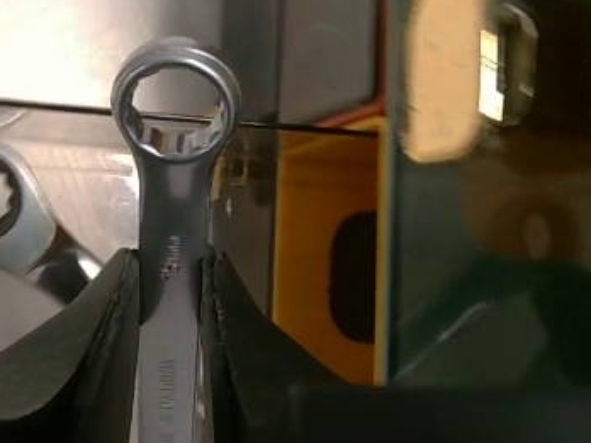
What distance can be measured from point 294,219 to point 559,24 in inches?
4.99

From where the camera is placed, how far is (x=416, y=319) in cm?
15.8

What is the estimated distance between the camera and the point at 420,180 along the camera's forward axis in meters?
0.159

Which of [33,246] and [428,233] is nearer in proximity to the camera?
[428,233]

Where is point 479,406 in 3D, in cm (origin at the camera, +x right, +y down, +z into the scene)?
(0.9, 0.9, 3.4)

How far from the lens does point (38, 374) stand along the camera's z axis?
7.6 cm

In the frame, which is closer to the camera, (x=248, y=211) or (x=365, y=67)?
(x=365, y=67)

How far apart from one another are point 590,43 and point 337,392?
0.102m

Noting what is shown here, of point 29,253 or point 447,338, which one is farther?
point 29,253

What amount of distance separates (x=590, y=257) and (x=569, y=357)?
17mm

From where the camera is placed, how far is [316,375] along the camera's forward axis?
0.081 metres

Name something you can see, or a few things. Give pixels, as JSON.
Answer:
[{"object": "silver wrench", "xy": [174, 140]}]

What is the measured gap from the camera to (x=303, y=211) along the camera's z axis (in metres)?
0.236

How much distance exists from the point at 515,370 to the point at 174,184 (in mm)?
72

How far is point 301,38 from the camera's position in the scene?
0.221 meters

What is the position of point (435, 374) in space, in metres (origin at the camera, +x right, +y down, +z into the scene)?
(0.030, 0.033, 0.151)

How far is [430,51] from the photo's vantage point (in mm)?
132

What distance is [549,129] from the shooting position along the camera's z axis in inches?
4.89
